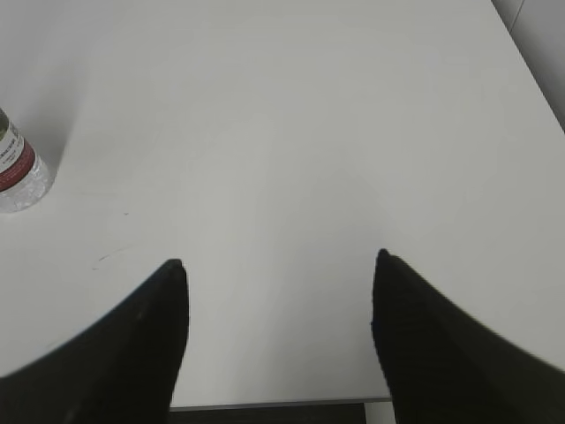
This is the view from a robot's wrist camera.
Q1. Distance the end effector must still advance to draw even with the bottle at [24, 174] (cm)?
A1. The bottle at [24, 174]: 26cm.

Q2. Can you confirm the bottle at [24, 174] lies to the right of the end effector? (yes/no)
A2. No.

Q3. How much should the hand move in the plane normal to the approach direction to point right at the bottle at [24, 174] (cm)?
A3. Move the gripper 22cm to the left and 7cm down.

